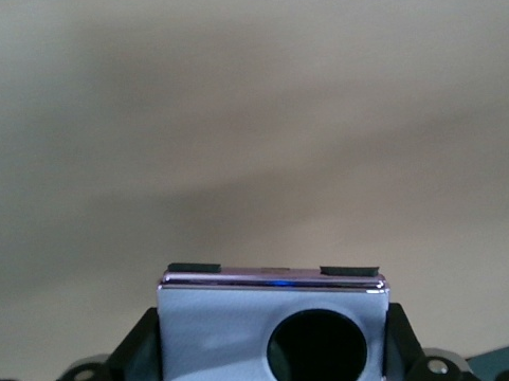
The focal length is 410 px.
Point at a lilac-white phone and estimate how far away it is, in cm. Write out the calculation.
Pixel: (274, 338)
Endpoints: (161, 337), (383, 337)
Size in pixels = 383 - 161 = 222 px
Physical size ≈ 7.2 cm
Depth = focal length · physical size / size in pixels = 410 · 7.2 / 222 = 13.3 cm
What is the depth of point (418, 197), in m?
0.29
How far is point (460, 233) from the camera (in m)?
0.31
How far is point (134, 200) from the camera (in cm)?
26.8
